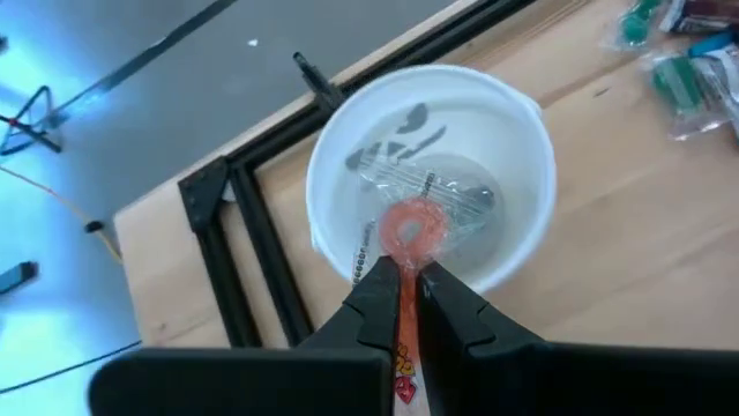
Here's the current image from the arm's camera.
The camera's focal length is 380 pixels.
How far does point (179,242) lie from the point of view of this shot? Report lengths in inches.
Close to 16 inches.
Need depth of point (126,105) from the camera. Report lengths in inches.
The camera is 66 inches from point (126,105).
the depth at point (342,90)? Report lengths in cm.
Point (342,90) sits about 36 centimeters away.
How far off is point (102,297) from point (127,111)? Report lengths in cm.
Just about 82 centimeters.
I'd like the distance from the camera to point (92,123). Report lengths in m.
The depth is 1.72 meters.
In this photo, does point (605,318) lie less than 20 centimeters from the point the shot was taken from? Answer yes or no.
no
